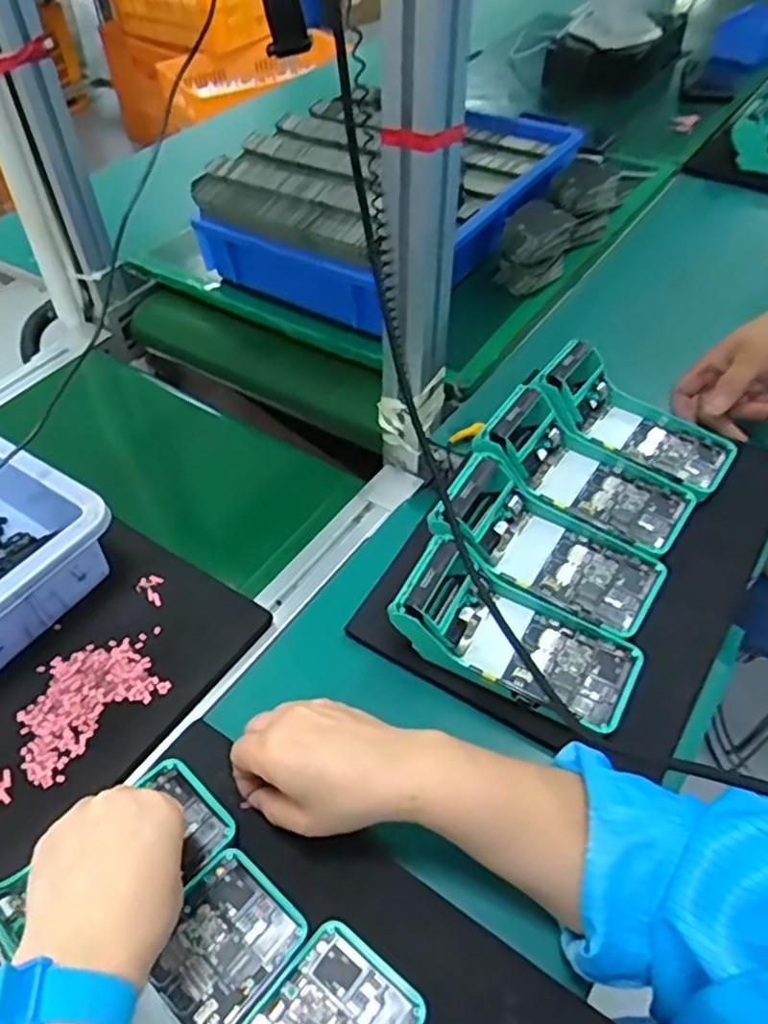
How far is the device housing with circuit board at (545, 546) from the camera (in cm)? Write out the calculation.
Edge pixels: (448, 490), (646, 615)
True span ≈ 18.1 cm
Span in pixels = sqrt((646 - 448)^2 + (615 - 490)^2) = 234 px
Focal length ≈ 680 px
Distance = focal length * true span / span in pixels = 680 * 18.1 / 234 = 52.6 cm
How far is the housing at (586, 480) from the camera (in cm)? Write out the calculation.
Edge pixels: (497, 413), (676, 538)
True span ≈ 17.8 cm
Span in pixels = sqrt((676 - 497)^2 + (538 - 413)^2) = 218 px
Distance = focal length * true span / span in pixels = 680 * 17.8 / 218 = 55.5 cm
